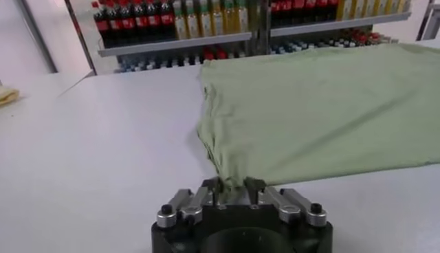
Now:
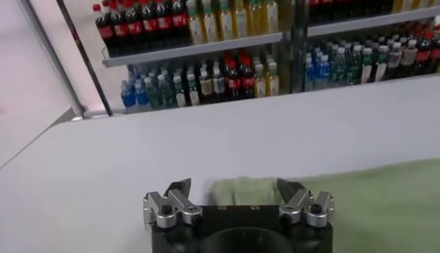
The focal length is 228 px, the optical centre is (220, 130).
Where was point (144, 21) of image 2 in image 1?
[137, 18]
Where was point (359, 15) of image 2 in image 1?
[311, 21]
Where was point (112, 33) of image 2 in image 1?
[108, 27]
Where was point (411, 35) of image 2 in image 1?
[352, 39]
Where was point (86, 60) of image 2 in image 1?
[85, 48]
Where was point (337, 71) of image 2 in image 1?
hidden
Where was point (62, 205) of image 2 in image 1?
[113, 103]
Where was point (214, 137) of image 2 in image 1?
[196, 77]
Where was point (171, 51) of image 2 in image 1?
[159, 44]
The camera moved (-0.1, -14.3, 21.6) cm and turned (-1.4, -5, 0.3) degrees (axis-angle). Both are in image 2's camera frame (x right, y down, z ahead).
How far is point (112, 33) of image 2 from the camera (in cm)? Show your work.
Same point in image 1: (108, 27)
Lens distortion: small
With the camera's turn undone = (108, 27) rotated by (1.4, 5, -0.3) degrees = (130, 25)
Parallax in x = 130 - 112 = 18 px
Pixels from centre = 130 - 220 = -90 px
Depth = (focal length * move right - pixels from centre * move ahead) / parallax = (228 * (-0.1) - (-90) * 21.6) / 18 = (-22.8 - (-1944)) / 18 = 1921.2 / 18 = 106.7 cm
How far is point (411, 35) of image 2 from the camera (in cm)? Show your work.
Same point in image 1: (352, 39)
Lens distortion: small
With the camera's turn undone = (352, 39) rotated by (1.4, 5, -0.3) degrees = (381, 26)
Parallax in x = 381 - 411 = -30 px
Pixels from centre = 381 - 220 = 161 px
Depth = (focal length * move right - pixels from centre * move ahead) / parallax = (228 * (-0.1) - 161 * 21.6) / (-30) = (-22.8 - 3477.6) / (-30) = -3500.4 / (-30) = 116.7 cm
